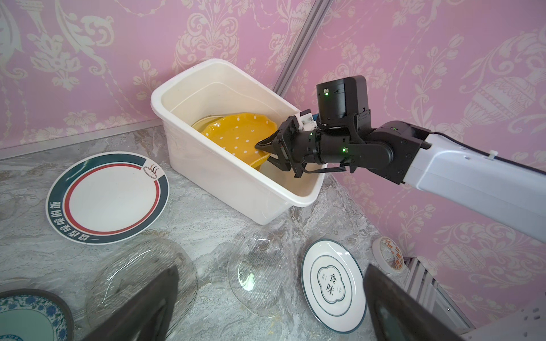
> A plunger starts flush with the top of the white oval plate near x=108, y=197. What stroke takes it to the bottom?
1.6 centimetres
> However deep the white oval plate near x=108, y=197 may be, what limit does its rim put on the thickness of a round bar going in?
16.4 centimetres
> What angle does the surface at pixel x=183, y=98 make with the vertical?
6 degrees
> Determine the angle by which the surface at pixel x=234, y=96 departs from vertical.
2 degrees
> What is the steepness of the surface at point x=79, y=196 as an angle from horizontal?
12 degrees
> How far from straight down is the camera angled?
42 degrees
